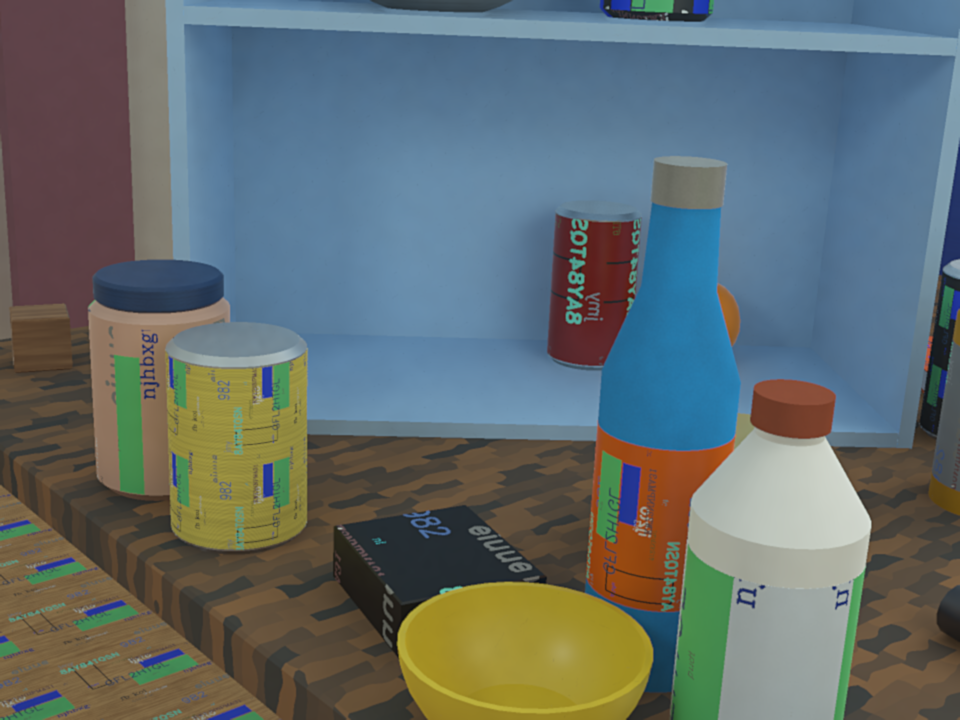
> What is the depth value of the bottle at (772, 571)?
Options: 76.4cm | 127.8cm | 45.6cm
45.6cm
> What is the true 3D distance from the spot at pixel (881, 694) to the bottle at (772, 571)?
Options: 31.8cm | 15.3cm | 66.4cm
15.3cm
> Along the viewing direction, how far away is the can at (591, 280)?
Options: 95.0cm | 164.8cm | 285.8cm
95.0cm
